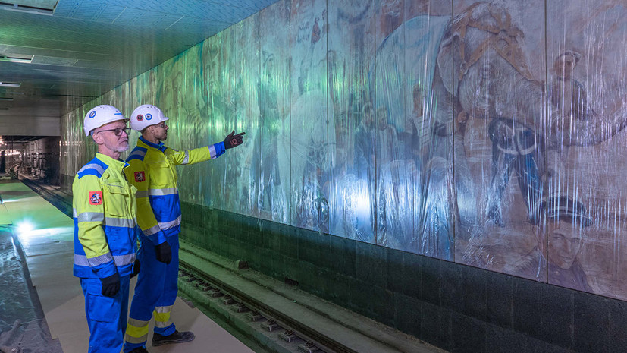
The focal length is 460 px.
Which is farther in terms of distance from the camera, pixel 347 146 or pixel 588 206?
pixel 347 146

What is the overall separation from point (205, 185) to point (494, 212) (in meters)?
7.01

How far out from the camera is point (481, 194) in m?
4.10

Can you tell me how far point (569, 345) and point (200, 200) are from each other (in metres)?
7.99

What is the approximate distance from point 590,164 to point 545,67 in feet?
2.67

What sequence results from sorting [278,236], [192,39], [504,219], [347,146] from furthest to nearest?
[192,39] > [278,236] > [347,146] > [504,219]

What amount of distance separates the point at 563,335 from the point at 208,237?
7.56 metres

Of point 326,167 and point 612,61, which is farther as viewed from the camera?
point 326,167

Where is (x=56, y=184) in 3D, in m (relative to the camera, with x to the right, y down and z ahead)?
(-17.50, 0.57, 31.30)

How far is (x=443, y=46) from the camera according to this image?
4383mm

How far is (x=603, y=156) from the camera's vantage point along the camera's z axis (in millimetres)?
3275

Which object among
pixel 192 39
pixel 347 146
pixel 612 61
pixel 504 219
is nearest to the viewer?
pixel 612 61

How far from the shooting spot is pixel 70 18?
7715 mm

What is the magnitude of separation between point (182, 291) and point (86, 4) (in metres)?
4.79

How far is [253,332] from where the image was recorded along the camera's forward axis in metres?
5.74

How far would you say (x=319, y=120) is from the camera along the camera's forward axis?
244 inches

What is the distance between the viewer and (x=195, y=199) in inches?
410

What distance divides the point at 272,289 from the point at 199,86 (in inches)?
199

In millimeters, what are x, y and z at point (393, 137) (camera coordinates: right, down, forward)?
(865, -428, 4992)

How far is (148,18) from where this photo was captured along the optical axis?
7.75 m

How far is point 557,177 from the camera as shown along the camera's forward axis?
3529mm

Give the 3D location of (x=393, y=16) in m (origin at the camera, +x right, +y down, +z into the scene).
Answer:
(0.86, -1.71, 4.92)

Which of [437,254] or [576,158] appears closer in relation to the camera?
[576,158]
